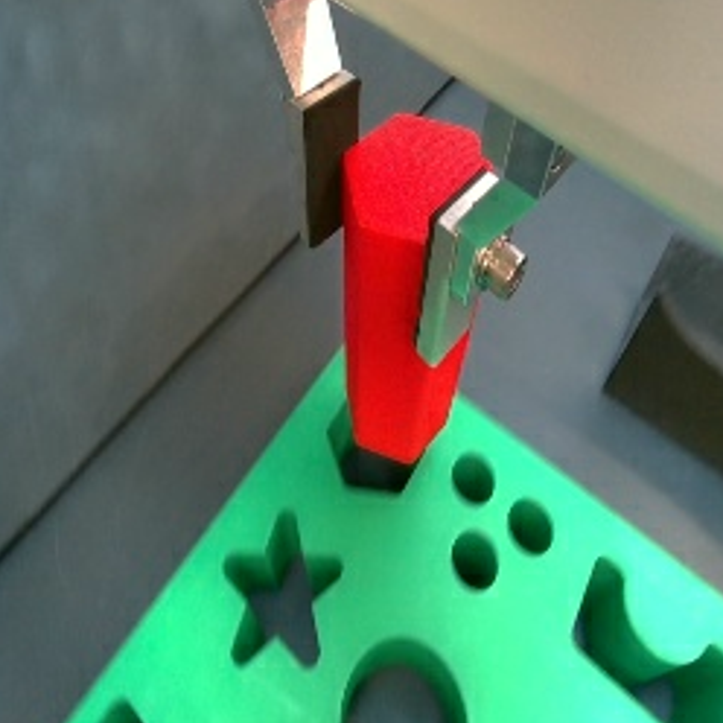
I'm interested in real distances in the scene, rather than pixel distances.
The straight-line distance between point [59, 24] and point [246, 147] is 125 millimetres.
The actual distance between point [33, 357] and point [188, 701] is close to 182 millimetres.
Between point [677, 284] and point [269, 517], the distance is 308 millimetres.
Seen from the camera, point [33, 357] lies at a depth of 264 millimetres.
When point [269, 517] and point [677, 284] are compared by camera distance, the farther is point [677, 284].
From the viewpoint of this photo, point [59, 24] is 272 millimetres away.
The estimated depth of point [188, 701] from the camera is 184 millimetres.
